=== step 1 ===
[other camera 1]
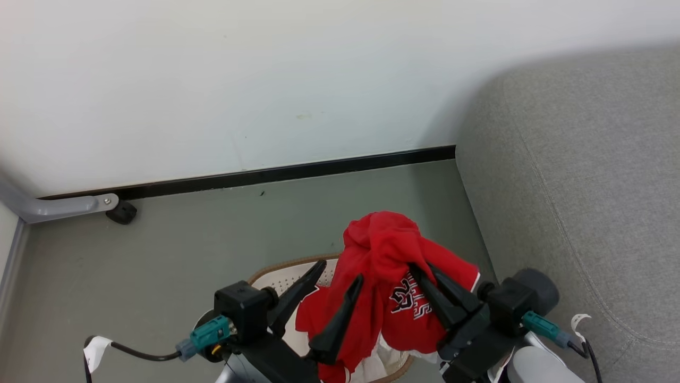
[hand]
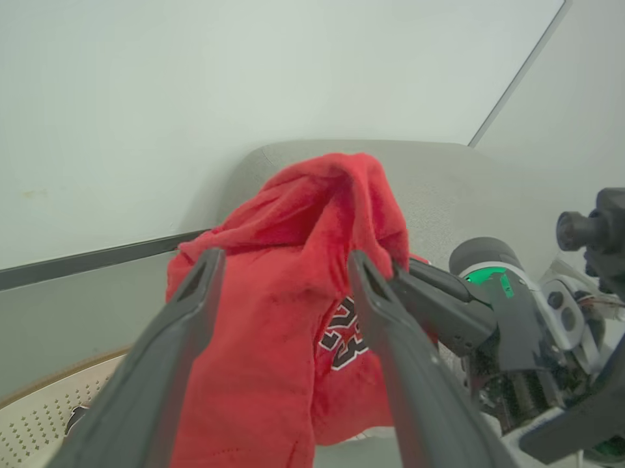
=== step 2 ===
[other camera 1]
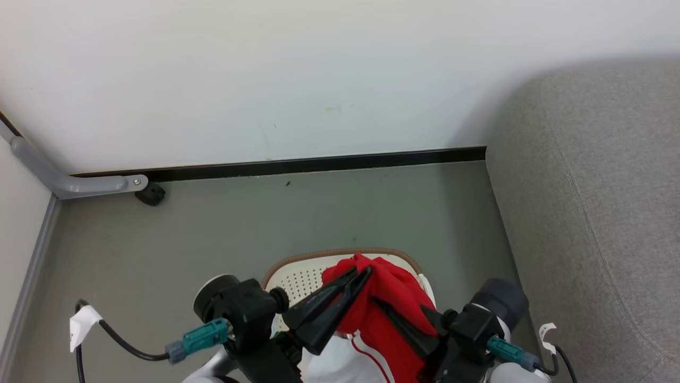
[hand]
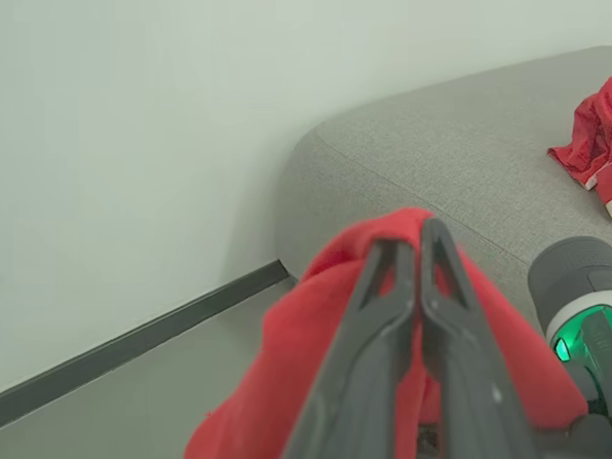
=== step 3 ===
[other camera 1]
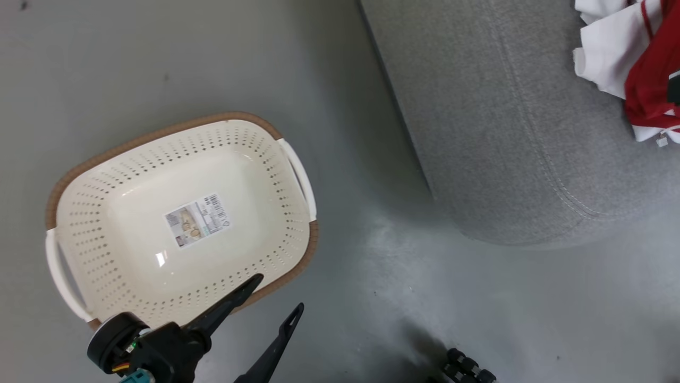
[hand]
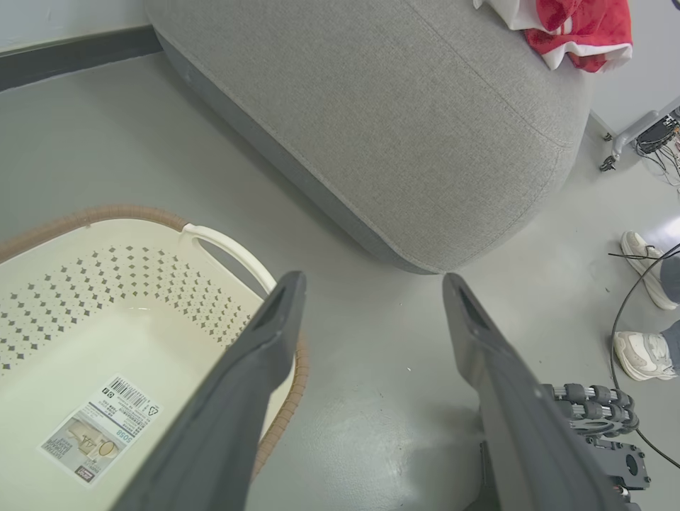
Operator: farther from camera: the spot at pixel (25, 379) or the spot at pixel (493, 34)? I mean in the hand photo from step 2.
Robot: spot at pixel (493, 34)
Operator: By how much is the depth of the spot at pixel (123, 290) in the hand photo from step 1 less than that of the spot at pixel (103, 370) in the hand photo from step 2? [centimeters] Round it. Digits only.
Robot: 12
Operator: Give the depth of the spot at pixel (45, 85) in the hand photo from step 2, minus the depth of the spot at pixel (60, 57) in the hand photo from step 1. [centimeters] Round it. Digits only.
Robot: 14
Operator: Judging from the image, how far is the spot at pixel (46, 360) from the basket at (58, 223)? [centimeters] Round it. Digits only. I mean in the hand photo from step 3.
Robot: 16
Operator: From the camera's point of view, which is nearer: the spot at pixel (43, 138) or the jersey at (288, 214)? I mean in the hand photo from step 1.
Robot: jersey at (288, 214)
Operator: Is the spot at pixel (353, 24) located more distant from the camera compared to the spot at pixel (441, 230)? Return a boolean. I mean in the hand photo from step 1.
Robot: True
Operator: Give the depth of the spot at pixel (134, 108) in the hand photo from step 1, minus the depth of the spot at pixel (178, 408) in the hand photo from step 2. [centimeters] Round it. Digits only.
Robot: -22
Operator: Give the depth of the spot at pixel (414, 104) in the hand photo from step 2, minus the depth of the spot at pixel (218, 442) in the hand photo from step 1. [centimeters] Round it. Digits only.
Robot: 58
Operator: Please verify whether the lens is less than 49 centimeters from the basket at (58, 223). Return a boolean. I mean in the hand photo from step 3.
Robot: True
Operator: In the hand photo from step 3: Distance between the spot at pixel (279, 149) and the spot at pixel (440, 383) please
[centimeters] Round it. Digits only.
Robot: 42
